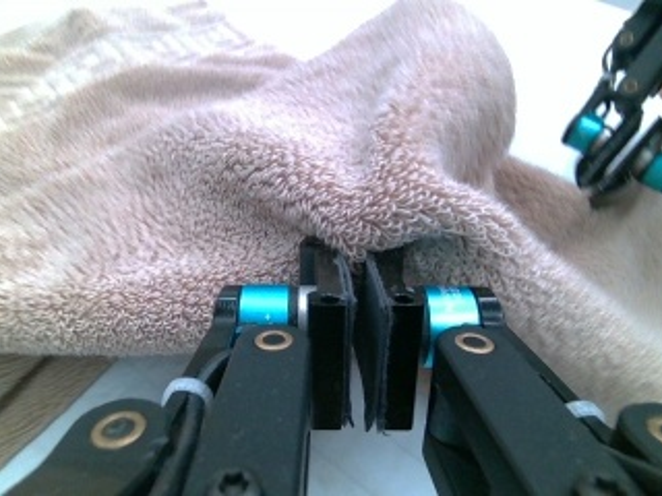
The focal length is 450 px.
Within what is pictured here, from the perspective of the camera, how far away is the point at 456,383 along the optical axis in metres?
0.066

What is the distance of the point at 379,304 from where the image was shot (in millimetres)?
83

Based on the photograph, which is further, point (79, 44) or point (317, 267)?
point (79, 44)

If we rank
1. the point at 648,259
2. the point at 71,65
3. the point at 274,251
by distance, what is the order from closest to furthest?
the point at 274,251 < the point at 648,259 < the point at 71,65

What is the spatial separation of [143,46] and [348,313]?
1.014ft

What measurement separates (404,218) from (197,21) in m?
0.317

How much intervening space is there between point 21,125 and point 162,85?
0.279 ft

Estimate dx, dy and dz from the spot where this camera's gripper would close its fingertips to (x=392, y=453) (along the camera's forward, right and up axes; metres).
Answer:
(0.050, 0.019, -0.067)

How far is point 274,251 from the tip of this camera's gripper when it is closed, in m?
0.026

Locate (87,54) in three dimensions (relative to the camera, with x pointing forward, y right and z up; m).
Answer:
(0.295, -0.166, 0.132)

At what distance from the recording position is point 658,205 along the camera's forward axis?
0.259m

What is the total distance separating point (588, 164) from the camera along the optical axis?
206 millimetres

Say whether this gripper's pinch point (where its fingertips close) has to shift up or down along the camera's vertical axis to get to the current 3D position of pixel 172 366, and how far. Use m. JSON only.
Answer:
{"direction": "down", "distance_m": 0.039}

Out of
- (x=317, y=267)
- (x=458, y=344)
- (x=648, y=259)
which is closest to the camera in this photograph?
(x=458, y=344)

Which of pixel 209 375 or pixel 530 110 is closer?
pixel 209 375

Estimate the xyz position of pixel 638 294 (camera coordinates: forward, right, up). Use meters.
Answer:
(0.219, 0.144, -0.022)

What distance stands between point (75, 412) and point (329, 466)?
0.308 ft

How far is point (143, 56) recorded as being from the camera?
30.2 cm

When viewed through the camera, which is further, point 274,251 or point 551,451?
point 274,251

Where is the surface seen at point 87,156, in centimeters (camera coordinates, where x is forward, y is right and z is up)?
(23.7, -13.3, 5.0)

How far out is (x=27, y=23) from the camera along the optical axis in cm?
30.8

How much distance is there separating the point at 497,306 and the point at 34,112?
284 mm

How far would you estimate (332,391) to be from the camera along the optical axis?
0.275 ft

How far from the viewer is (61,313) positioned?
0.125 m

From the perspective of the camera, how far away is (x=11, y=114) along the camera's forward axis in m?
0.252

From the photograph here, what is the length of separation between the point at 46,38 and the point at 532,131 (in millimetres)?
339

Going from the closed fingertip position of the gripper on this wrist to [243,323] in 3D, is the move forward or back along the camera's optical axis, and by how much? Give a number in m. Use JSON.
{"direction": "back", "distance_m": 0.031}
